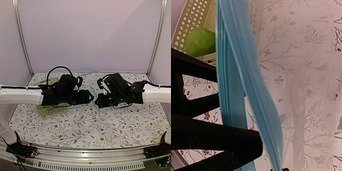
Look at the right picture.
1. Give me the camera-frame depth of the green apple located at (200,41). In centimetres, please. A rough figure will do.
Maybe 32 centimetres.
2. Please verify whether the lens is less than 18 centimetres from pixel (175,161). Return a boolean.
false
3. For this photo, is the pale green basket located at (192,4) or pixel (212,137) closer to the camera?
Pixel (212,137), by the look of it.
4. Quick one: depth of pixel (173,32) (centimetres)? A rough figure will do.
I'd say 59 centimetres.
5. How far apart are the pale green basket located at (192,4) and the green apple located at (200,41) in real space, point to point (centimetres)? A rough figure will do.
roughly 18 centimetres
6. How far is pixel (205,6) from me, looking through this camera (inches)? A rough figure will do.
Its depth is about 18 inches.
